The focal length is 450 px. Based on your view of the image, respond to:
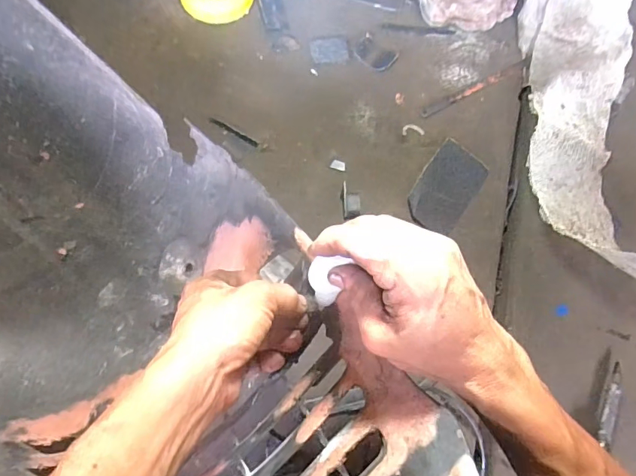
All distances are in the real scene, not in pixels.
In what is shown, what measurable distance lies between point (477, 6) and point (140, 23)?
0.471 metres

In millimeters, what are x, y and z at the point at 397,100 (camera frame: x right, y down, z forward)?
(106, -183, 600)

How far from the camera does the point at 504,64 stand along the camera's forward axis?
2.037 feet

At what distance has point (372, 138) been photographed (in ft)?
1.912

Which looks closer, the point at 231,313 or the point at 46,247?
the point at 231,313

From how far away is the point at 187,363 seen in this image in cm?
24.4

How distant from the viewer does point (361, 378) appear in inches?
11.72

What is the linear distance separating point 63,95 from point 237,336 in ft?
1.443

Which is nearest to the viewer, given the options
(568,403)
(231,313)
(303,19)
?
(231,313)

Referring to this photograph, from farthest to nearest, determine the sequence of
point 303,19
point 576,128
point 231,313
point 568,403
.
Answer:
point 303,19
point 576,128
point 568,403
point 231,313

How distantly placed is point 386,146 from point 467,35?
214 mm

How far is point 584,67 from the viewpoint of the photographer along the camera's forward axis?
59.3 cm

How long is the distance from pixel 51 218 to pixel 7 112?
0.146m

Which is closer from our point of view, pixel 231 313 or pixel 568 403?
pixel 231 313

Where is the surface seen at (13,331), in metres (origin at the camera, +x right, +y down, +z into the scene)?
(-0.318, 0.098, 0.470)

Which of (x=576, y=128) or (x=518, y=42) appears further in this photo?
(x=518, y=42)

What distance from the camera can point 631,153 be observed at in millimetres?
579

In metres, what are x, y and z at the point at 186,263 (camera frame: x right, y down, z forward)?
(-0.142, 0.028, 0.487)

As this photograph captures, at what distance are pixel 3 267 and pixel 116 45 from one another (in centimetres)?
31.9

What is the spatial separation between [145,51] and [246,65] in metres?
0.138

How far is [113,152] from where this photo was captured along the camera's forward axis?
1.720ft

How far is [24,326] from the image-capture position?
1.559ft

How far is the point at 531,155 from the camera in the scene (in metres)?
0.538
